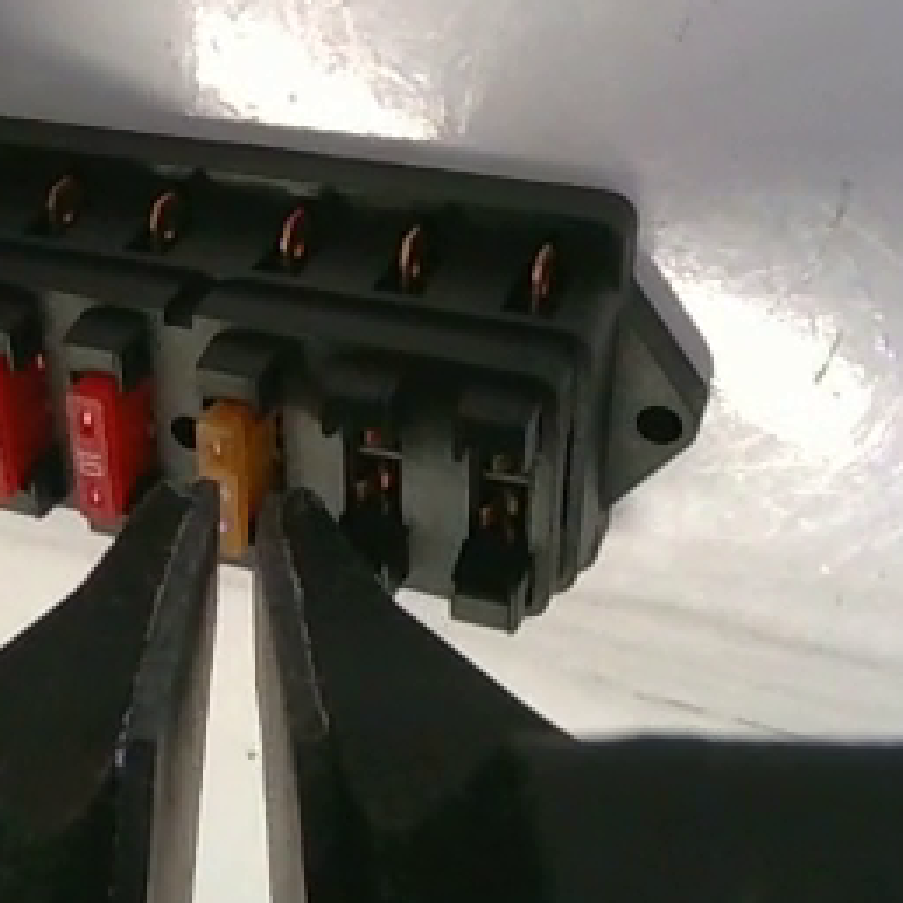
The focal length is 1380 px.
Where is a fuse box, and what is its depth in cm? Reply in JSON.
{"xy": [414, 344], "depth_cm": 15.0}
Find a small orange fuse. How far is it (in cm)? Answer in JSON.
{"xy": [236, 442], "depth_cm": 15.8}
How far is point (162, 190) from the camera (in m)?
0.176
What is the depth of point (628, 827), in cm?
3.4
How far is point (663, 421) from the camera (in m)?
0.170
